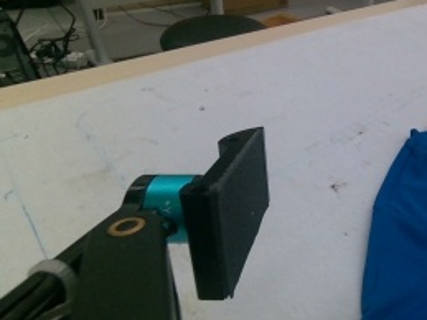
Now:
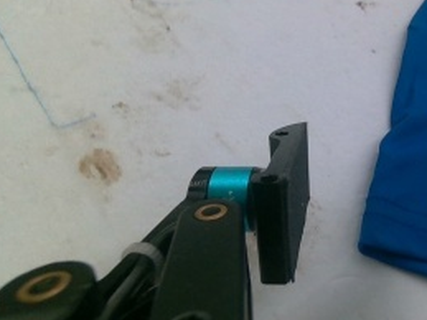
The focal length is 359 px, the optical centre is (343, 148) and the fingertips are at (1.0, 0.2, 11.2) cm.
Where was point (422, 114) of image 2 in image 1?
[389, 298]
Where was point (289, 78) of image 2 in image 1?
[275, 276]
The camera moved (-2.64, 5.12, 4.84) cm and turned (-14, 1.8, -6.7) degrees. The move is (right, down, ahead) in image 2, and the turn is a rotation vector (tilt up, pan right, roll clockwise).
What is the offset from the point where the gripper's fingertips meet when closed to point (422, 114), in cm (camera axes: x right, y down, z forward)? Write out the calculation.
Match in image 1: (389, 298)
Lens distortion: small
Corrected for the turn = (389, 298) rotated by (14, -1.8, 6.7) degrees = (363, 206)
Disparity in y = 206 - 114 = 92 px
Pixels from centre = 206 - 148 = 58 px
Depth = (focal length * move down - pixels from centre * move ahead) / disparity = (359 * 5.12 - 58 * 4.84) / 92 = (1838.08 - 280.72) / 92 = 1557.36 / 92 = 16.9 cm
Right of the camera = (x - centre x) * depth / focal length = (422 - 343) * 16.9 / 359 = 3.7 cm
Down from the camera = (y - centre y) * depth / focal length = (114 - 148) * 16.9 / 359 = -1.6 cm
Offset = (right, down, depth) - fingertips = (3.7, -1.6, 16.9) - (1.0, 0.2, 11.2) = (2.7, -1.8, 5.7) cm
Would closing now pinch that exact spot? no
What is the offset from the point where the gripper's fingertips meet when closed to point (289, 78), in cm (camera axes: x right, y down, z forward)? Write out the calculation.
Match in image 1: (275, 276)
Lens distortion: small
Corrected for the turn = (275, 276) rotated by (14, -1.8, 6.7) degrees = (258, 175)
Disparity in y = 175 - 78 = 97 px
Pixels from centre = 175 - 148 = 27 px
Depth = (focal length * move down - pixels from centre * move ahead) / disparity = (359 * 5.12 - 27 * 4.84) / 97 = (1838.08 - 130.68) / 97 = 1707.4 / 97 = 17.6 cm
Right of the camera = (x - centre x) * depth / focal length = (289 - 343) * 17.6 / 359 = -2.6 cm
Down from the camera = (y - centre y) * depth / focal length = (78 - 148) * 17.6 / 359 = -3.4 cm
Offset = (right, down, depth) - fingertips = (-2.6, -3.4, 17.6) - (1.0, 0.2, 11.2) = (-3.6, -3.6, 6.4) cm
Would closing now pinch that exact spot? no
